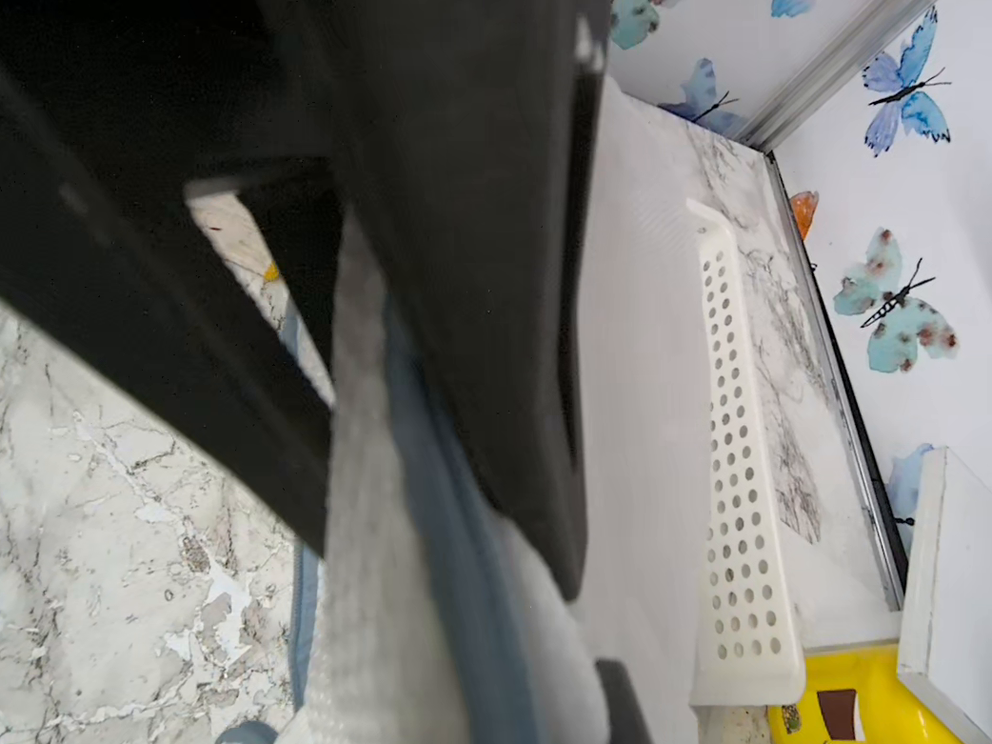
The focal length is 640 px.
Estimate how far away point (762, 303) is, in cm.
65.9
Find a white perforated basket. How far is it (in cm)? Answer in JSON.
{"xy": [751, 666], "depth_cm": 40.2}
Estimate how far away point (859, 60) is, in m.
0.72
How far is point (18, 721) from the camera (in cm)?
26.8
